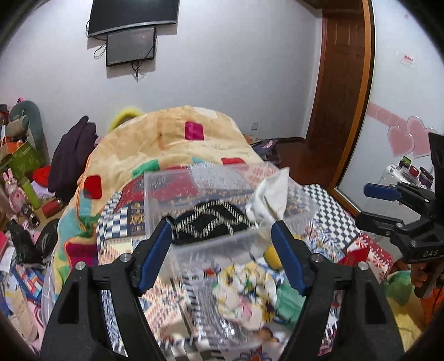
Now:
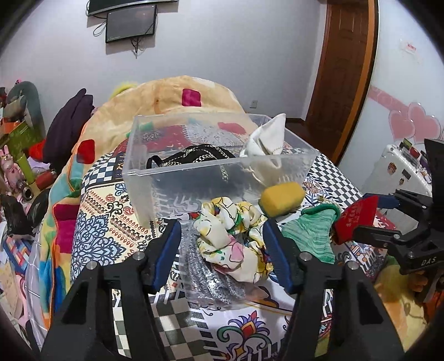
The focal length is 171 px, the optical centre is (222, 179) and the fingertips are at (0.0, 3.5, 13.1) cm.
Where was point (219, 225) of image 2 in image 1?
[232, 292]
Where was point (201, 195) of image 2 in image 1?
[213, 252]
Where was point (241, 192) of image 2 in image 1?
[248, 245]
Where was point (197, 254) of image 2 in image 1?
[215, 311]
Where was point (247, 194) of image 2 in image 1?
[254, 247]
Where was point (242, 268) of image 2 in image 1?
[250, 321]
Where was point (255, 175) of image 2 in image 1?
[260, 231]
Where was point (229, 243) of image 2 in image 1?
[240, 304]
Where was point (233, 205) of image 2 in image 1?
[243, 271]
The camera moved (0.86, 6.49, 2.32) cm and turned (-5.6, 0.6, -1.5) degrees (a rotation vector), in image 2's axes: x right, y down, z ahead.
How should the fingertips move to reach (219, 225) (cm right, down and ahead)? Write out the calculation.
Same point in image 1: (232, 292)
Lens distortion: too large to triangulate
Estimated depth ≈ 13.1 cm
Right of the camera = (x - centre x) × depth / focal length = (219 - 222) × 13.1 / 171 = -0.2 cm
Down from the camera = (y - centre y) × depth / focal length = (225 - 179) × 13.1 / 171 = 3.5 cm
Offset = (right, down, depth) - fingertips = (-0.2, 3.5, 13.1) - (0.0, 3.5, 13.1) = (-0.2, 0.0, 0.0) cm
Is that point where the fingertips would close? yes
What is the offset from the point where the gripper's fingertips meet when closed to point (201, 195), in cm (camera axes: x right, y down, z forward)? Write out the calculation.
Same point in image 1: (213, 252)
Lens distortion: too large to triangulate
Estimated depth ≈ 19.1 cm
Right of the camera = (x - centre x) × depth / focal length = (201 - 222) × 19.1 / 171 = -2.3 cm
Down from the camera = (y - centre y) × depth / focal length = (195 - 179) × 19.1 / 171 = 1.8 cm
Offset = (right, down, depth) - fingertips = (-2.3, 1.8, 19.1) - (0.0, 3.5, 13.1) = (-2.3, -1.7, 6.0) cm
Is that point where the fingertips would close? no
